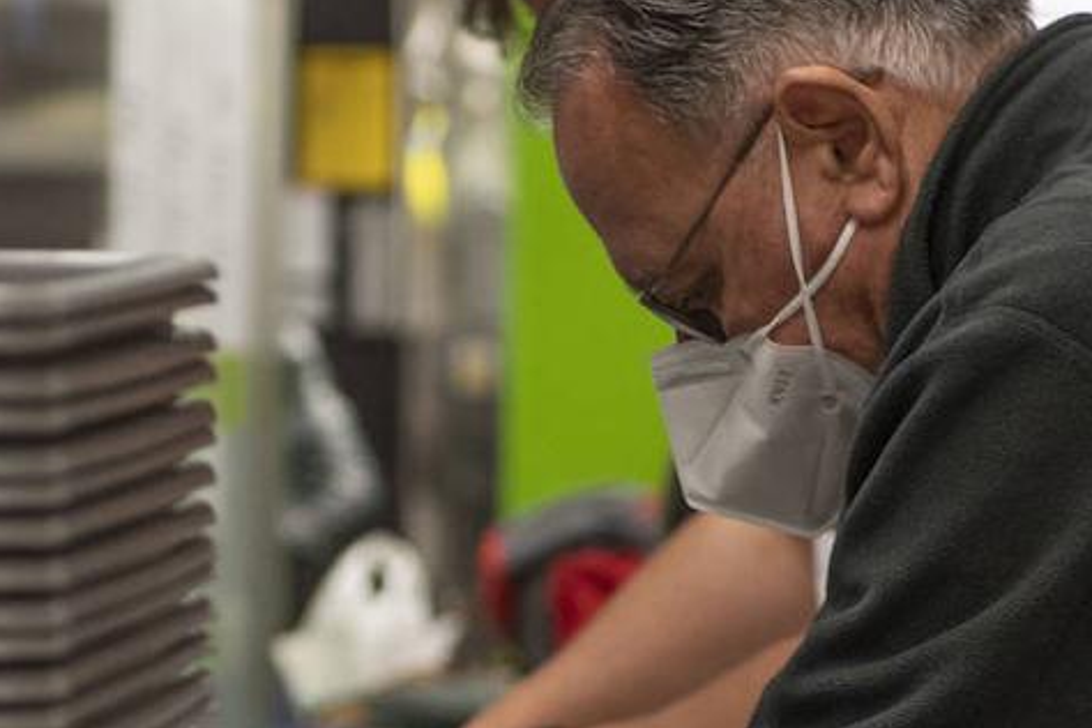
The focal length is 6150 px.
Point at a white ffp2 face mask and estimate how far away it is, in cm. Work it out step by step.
Pixel: (766, 404)
Opposite edges: (752, 521), (782, 132)
Size in the image = √((782 - 752)² + (521 - 132)²) = 390 px
Actual size ≈ 14.6 cm
Distance = focal length × actual size / size in the image = 6150 × 14.6 / 390 = 230.2 cm
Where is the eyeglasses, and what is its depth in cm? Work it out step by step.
Pixel: (694, 222)
Opposite edges: (657, 319), (862, 63)
Size in the image = √((862 - 657)² + (319 - 63)²) = 328 px
Actual size ≈ 12.1 cm
Distance = focal length × actual size / size in the image = 6150 × 12.1 / 328 = 226.9 cm
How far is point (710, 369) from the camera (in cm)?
231.1
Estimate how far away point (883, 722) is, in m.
1.94
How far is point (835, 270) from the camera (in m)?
2.18
